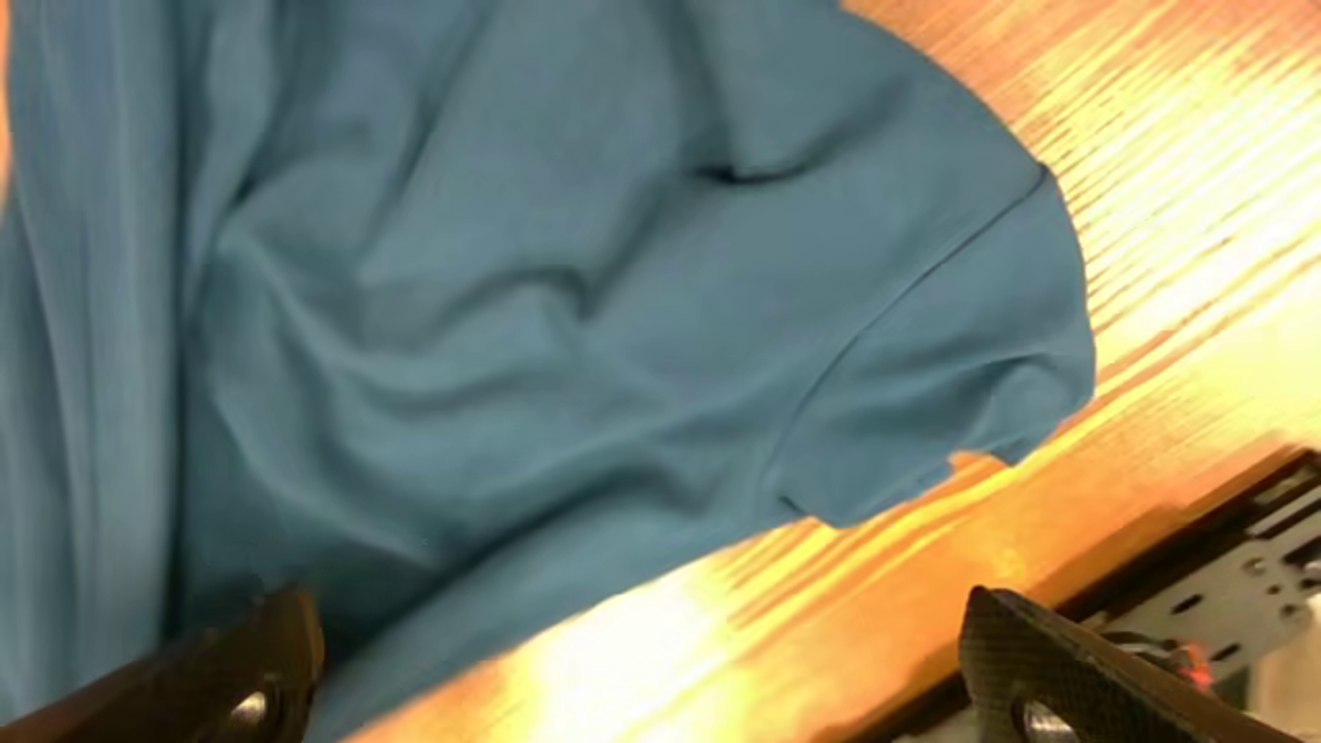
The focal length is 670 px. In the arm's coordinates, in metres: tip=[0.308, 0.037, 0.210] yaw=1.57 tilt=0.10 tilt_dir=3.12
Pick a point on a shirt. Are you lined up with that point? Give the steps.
Shirt: at (517, 269)
Going straight down, the gripper lands at: (656, 303)
Offset right in the picture ~ -0.061 m
Offset up in the picture ~ 0.011 m
Picture right, in the arm's axes = (cos(yaw), sin(yaw)) = (cos(1.57), sin(1.57)) = (0.001, 1.000)
Picture up, in the arm's axes = (-sin(yaw), cos(yaw)) = (-1.000, 0.001)
Move = offset right * picture right + offset up * picture up = -0.061 * (0.001, 1.000) + 0.011 * (-1.000, 0.001) = (-0.011, -0.061) m
Target = tip + move = (0.308, 0.037) + (-0.011, -0.061) = (0.297, -0.024) m
Length of the move = sqrt((-0.011)**2 + (-0.061)**2) = 0.062 m
Lined up (within 0.02 m)? 0.062 >= 0.02, so no
